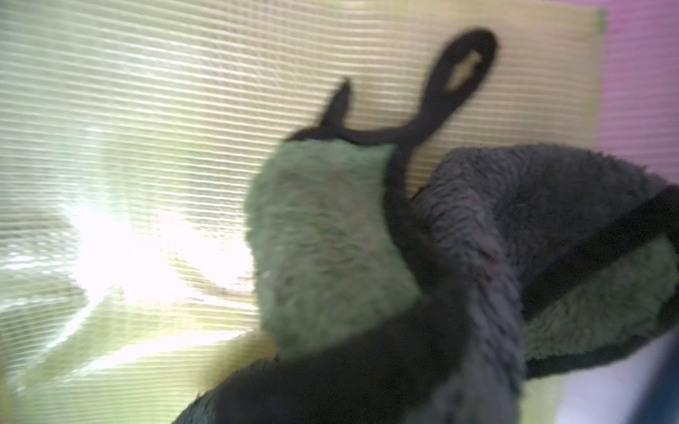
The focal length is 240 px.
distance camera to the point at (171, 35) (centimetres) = 9.9
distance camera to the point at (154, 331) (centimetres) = 11.6
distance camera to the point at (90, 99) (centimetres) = 10.4
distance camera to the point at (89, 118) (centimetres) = 10.5
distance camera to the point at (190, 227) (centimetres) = 10.9
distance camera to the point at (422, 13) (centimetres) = 9.6
